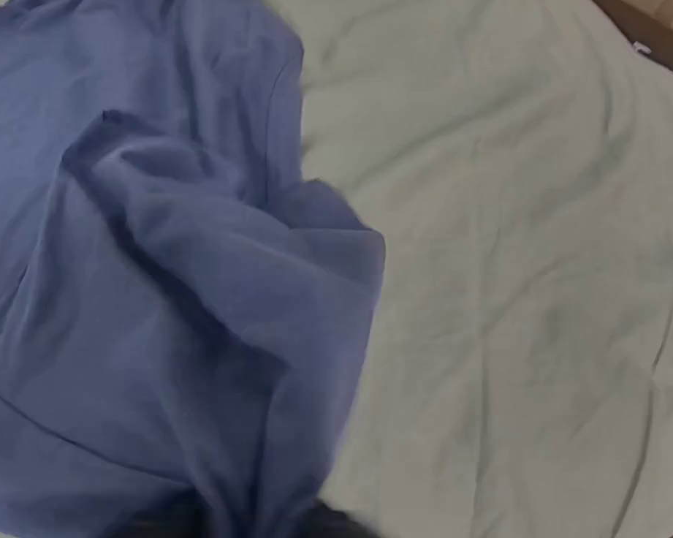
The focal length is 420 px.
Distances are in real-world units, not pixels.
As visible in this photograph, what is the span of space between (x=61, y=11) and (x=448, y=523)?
1.324 ft

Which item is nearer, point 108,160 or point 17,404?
point 17,404

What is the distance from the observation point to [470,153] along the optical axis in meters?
0.24

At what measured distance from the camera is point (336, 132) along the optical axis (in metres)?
0.23

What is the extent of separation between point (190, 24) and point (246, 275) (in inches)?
7.24

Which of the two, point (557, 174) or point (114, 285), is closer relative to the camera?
point (114, 285)

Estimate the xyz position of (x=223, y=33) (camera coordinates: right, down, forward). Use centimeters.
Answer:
(-6.2, -15.0, 23.1)

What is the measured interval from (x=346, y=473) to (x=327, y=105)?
0.19 meters

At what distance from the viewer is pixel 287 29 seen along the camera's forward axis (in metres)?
0.26

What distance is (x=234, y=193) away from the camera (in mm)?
183

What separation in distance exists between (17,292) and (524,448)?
0.25 m

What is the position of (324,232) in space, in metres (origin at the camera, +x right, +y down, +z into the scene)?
(-0.005, -0.016, 0.179)

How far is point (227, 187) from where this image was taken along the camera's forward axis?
0.599 ft

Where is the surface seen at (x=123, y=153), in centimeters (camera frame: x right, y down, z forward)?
(-9.6, -5.7, 17.2)

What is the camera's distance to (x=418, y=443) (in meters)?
0.17

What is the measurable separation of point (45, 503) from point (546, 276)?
0.26m

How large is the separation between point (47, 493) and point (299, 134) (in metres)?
0.21

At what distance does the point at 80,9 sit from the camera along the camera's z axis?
8.92 inches

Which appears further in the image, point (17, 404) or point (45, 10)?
point (45, 10)

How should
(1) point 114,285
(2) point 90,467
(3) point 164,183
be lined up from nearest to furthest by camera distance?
1. (2) point 90,467
2. (1) point 114,285
3. (3) point 164,183

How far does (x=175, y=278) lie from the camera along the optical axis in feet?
0.51

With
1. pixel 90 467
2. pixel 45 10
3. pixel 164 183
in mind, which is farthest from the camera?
pixel 45 10

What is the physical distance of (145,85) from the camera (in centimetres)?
20.5
